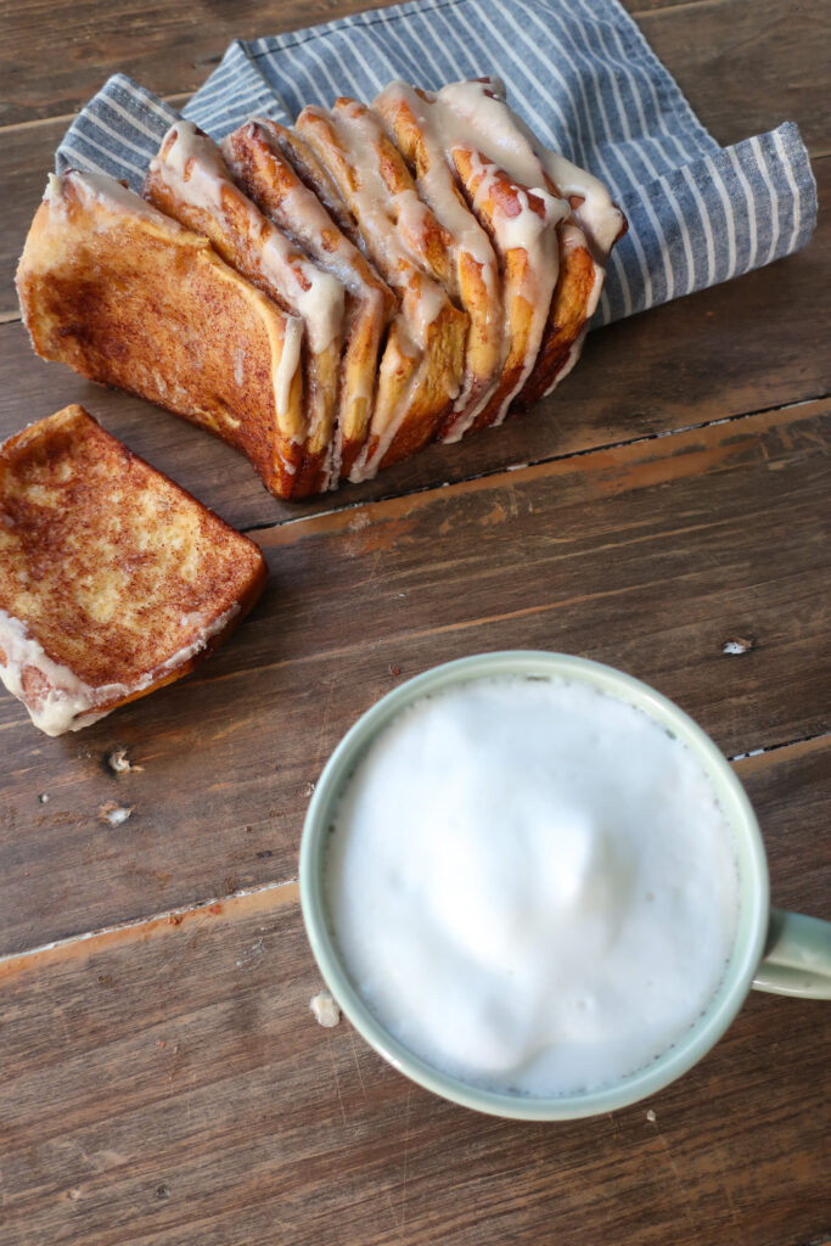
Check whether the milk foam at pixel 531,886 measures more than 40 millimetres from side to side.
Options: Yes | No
Yes
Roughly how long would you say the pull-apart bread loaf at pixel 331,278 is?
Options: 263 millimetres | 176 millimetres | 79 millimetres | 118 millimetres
176 millimetres
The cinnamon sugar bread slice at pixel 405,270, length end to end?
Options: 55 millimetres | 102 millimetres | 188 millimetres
102 millimetres
